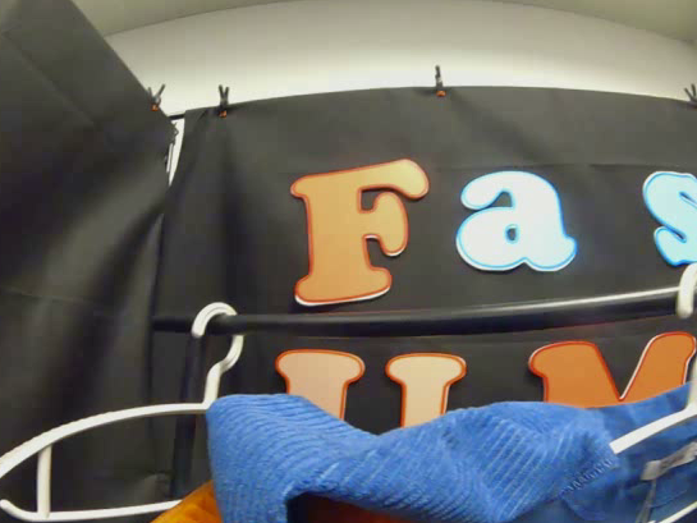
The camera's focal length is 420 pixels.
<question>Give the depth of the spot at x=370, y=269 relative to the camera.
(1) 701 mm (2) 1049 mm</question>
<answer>1</answer>
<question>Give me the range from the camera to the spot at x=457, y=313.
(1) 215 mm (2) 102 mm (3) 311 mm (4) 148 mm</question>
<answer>1</answer>
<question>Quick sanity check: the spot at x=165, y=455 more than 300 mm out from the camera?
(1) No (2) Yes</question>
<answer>2</answer>
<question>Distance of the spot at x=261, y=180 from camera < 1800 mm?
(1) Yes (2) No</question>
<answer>1</answer>
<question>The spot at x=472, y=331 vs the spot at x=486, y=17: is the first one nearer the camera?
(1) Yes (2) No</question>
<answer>1</answer>
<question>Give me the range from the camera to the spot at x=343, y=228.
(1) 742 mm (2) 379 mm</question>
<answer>1</answer>
